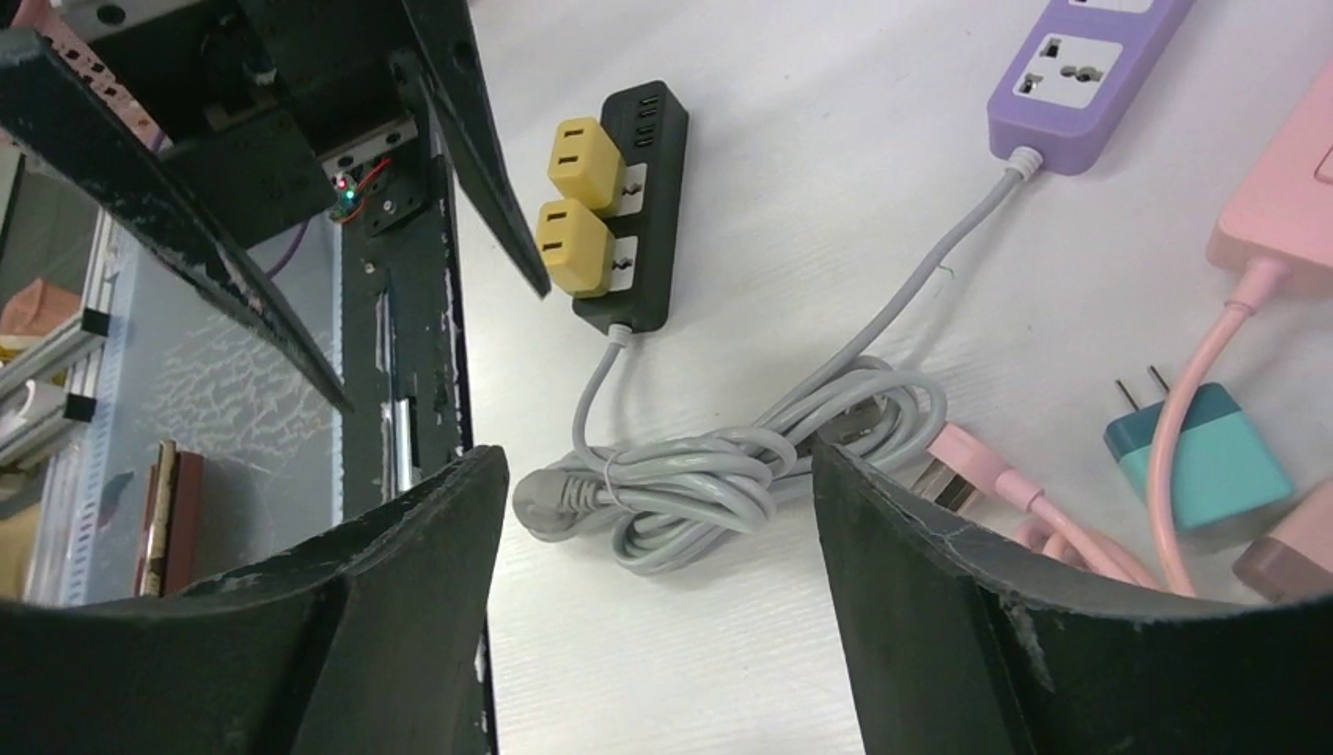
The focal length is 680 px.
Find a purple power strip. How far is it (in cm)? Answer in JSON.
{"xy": [1080, 30], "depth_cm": 30.6}
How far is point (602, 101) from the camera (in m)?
0.488
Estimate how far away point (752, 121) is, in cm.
41.7
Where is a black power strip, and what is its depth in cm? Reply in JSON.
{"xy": [645, 118], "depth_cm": 42.0}
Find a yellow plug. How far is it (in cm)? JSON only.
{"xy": [585, 172], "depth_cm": 36.7}
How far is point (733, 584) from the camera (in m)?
0.340
